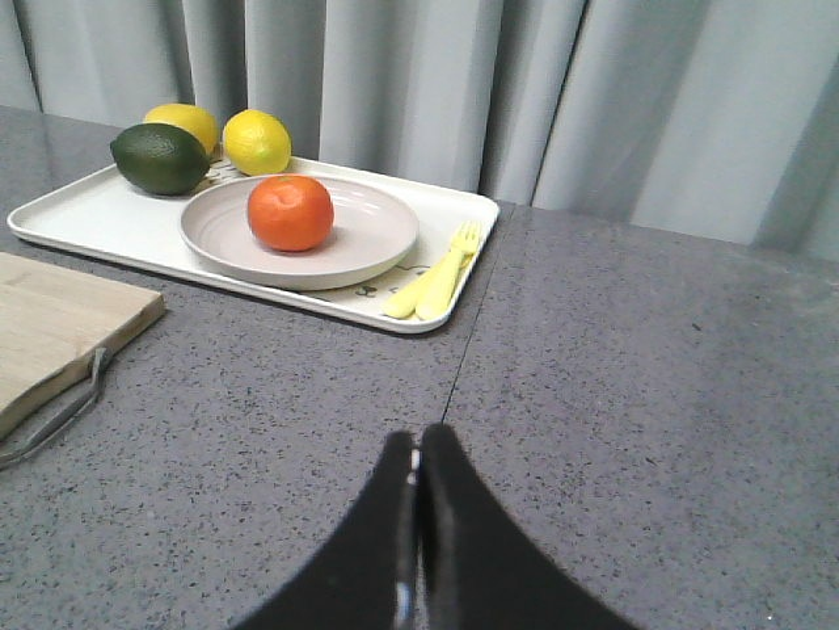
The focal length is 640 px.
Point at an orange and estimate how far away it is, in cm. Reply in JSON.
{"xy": [290, 206], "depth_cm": 50.7}
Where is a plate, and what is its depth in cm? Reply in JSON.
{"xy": [374, 232], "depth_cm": 58.7}
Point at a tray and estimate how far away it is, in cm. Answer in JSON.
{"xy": [97, 217], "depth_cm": 58.3}
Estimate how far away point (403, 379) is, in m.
0.41
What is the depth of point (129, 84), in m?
0.75
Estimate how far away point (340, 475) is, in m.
0.34
